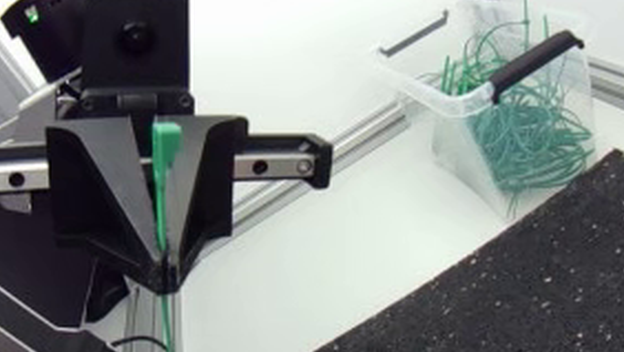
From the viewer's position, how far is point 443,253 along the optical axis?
0.544 m

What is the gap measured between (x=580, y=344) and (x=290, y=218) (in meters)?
0.509

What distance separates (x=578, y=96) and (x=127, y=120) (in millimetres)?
467

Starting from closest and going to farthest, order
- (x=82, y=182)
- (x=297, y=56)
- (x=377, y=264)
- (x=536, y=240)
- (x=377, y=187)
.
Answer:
1. (x=82, y=182)
2. (x=536, y=240)
3. (x=377, y=264)
4. (x=377, y=187)
5. (x=297, y=56)

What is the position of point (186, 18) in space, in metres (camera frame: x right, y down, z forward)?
(-0.050, -0.067, 0.199)

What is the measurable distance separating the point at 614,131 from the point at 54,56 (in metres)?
0.599

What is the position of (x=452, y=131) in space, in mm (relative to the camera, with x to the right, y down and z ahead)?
(151, -49, 525)

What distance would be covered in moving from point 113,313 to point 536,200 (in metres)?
0.709

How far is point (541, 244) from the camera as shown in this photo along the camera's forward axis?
1.520 ft

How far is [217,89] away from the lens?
2.546 ft

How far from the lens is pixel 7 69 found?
64.4cm

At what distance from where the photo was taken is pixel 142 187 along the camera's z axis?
5.75 inches

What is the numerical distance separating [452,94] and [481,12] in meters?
0.122

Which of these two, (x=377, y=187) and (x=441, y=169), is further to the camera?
(x=377, y=187)

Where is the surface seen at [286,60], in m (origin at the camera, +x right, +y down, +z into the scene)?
(-0.037, -0.183, 0.784)

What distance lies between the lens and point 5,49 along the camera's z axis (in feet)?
2.143

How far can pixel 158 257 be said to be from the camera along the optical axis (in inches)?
4.92

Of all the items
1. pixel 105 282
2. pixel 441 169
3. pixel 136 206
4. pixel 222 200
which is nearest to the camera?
pixel 136 206

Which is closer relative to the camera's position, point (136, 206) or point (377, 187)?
point (136, 206)

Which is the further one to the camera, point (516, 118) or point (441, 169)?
point (441, 169)

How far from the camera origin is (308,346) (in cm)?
52.9

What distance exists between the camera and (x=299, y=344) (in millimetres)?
538

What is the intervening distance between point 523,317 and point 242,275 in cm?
43.0
